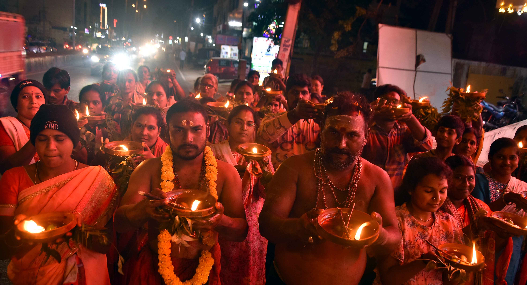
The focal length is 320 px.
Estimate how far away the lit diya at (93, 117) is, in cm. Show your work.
Edges: (84, 106), (105, 117)
Actual size ≈ 28.2 cm
Apparent size = √((105 − 84)² + (117 − 106)²) = 24 px
Depth = focal length × actual size / apparent size = 320 × 28.2 / 24 = 376.0 cm
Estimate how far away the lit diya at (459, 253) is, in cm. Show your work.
Edges: (437, 247), (484, 264)
Actual size ≈ 36.0 cm
Apparent size = √((484 − 437)² + (264 − 247)²) = 50 px
Depth = focal length × actual size / apparent size = 320 × 36.0 / 50 = 230.4 cm
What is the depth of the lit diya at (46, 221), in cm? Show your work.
Edges: (15, 232), (76, 223)
Actual size ≈ 37.0 cm
Apparent size = √((76 − 15)² + (232 − 223)²) = 62 px
Depth = focal length × actual size / apparent size = 320 × 37.0 / 62 = 191.0 cm
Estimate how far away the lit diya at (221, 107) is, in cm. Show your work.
Edges: (207, 105), (233, 107)
Actual size ≈ 38.0 cm
Apparent size = √((233 − 207)² + (107 − 105)²) = 26 px
Depth = focal length × actual size / apparent size = 320 × 38.0 / 26 = 467.7 cm
